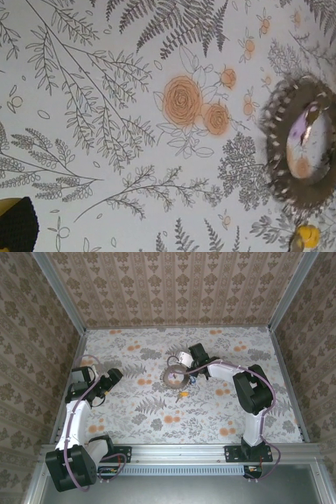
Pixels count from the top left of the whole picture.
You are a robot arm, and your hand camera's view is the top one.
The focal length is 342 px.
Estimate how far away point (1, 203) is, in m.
0.084
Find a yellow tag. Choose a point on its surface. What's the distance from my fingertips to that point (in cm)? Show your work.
Where the fingertips would meet: pixel (202, 211), depth ≈ 9.4 cm
Yellow tag: pixel (308, 235), depth ≈ 38.0 cm
Ahead = object depth - fingertip depth = 38.0 - 9.4 = 28.6 cm
Right of the fingertips ≈ 12.5 cm
Down from the fingertips ≈ 13.3 cm
Distance = √(ahead² + right² + down²) = √(28.6² + 12.5² + 13.3²) = 33.9 cm
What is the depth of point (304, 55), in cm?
39.6
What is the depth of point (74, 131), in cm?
21.4
